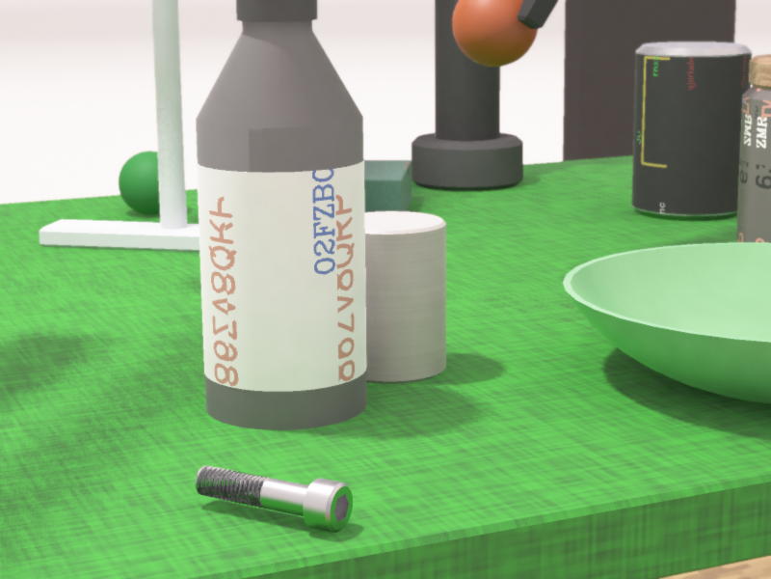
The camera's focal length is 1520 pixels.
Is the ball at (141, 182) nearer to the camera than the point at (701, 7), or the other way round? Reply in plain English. Looking at the point at (701, 7) and the ball at (141, 182), the camera sits closer to the ball at (141, 182).
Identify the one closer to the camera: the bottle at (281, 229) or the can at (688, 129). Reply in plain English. Of the bottle at (281, 229) and the can at (688, 129), the camera is closer to the bottle.
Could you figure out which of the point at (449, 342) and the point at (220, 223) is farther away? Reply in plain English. Comparing how far the point at (449, 342) and the point at (220, 223) are from the camera, the farther is the point at (449, 342).
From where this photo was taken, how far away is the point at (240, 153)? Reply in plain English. The z-distance from the camera to the point at (240, 153) is 54.4 centimetres.
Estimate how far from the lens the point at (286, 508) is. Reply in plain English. In this image, the depth of the point at (286, 508) is roughly 46.9 centimetres.
